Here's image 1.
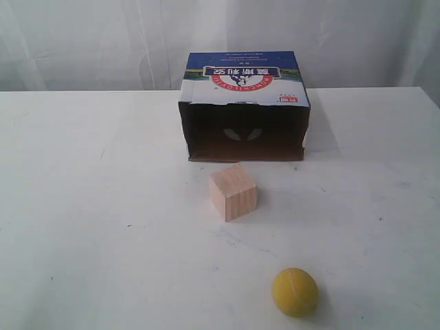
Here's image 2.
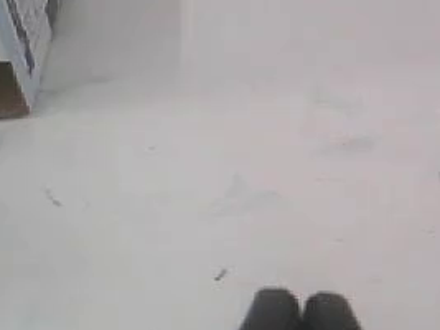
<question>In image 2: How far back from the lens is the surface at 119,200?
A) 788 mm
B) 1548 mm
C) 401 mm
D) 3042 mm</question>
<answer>C</answer>
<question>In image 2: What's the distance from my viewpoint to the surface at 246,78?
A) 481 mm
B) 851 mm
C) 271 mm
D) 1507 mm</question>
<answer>A</answer>
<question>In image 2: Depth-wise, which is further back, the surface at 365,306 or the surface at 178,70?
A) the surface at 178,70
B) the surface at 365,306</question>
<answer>A</answer>
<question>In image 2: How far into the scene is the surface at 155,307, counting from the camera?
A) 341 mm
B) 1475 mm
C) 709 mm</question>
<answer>A</answer>
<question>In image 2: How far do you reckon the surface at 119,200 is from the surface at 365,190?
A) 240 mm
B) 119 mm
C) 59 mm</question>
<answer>B</answer>
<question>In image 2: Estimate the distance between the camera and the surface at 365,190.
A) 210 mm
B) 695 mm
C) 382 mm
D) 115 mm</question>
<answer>C</answer>
